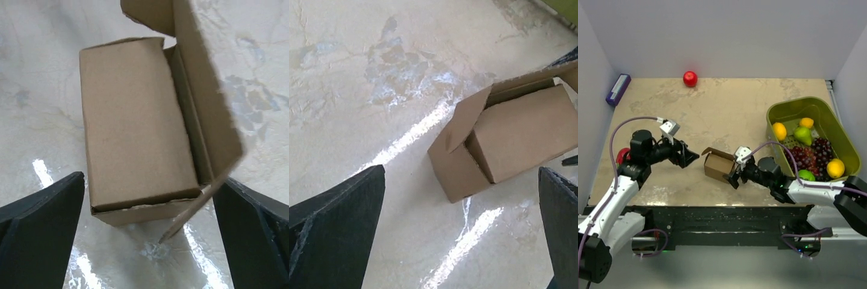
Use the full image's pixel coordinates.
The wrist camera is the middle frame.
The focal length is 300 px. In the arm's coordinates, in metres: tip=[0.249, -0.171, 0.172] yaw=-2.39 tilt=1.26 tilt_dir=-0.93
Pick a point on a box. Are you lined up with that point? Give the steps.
Box: at (519, 140)
Going straight down, the gripper lands at: (410, 211)
Offset right in the picture ≈ 0.067 m
Offset up in the picture ≈ 0.047 m
Picture right, in the arm's axes = (cos(yaw), sin(yaw)) = (cos(-2.39), sin(-2.39)) = (-0.731, -0.683)
Picture up, in the arm's axes = (-sin(yaw), cos(yaw)) = (0.683, -0.731)
Move = offset right · picture right + offset up · picture up = 0.067 · (-0.731, -0.683) + 0.047 · (0.683, -0.731) = (-0.017, -0.080) m
New position = tip + move = (0.249, -0.171) + (-0.017, -0.080) = (0.232, -0.251) m
Length of the move = √((-0.017)² + (-0.080)²) = 0.082 m
Lined up (within 0.02 m)? 0.082 ≥ 0.02, so no
